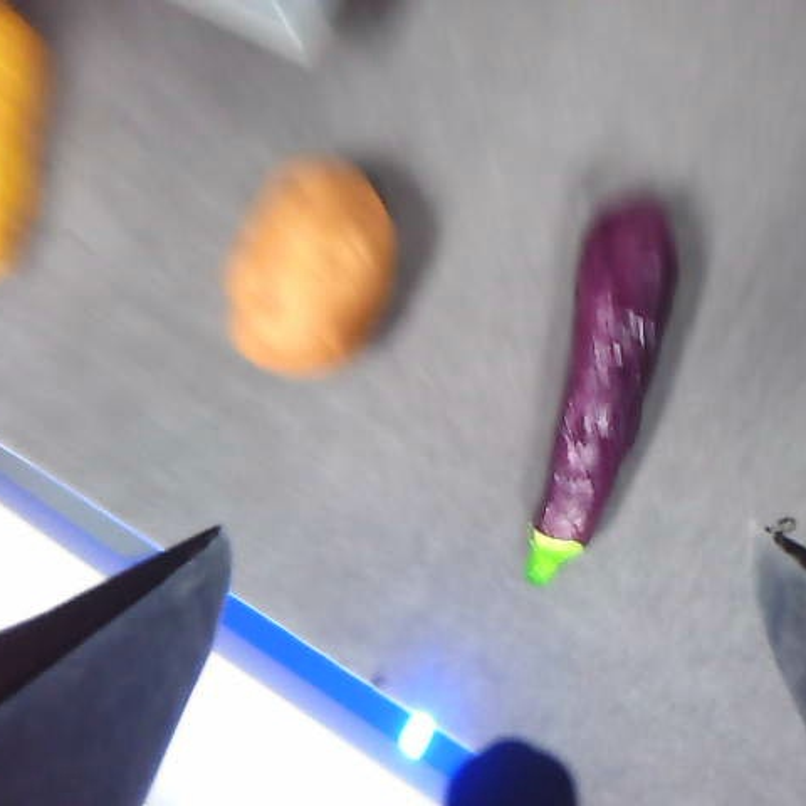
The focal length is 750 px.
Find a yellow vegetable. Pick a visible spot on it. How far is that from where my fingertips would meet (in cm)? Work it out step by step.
Where the fingertips would meet: pixel (499, 546), depth ≈ 13.4 cm
Yellow vegetable: pixel (309, 286), depth ≈ 30.5 cm
Forward = object depth − fingertip depth = 30.5 − 13.4 = 17.1 cm
Right of the fingertips ≈ -7.7 cm
Down from the fingertips ≈ -7.2 cm
Total distance = √(forward² + right² + down²) = √(17.1² + (-7.7)² + (-7.2)²) = 20.1 cm
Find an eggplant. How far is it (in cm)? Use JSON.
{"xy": [627, 276], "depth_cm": 29.6}
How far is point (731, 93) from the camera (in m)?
0.32
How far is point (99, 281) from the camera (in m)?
0.39
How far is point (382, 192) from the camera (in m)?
0.35
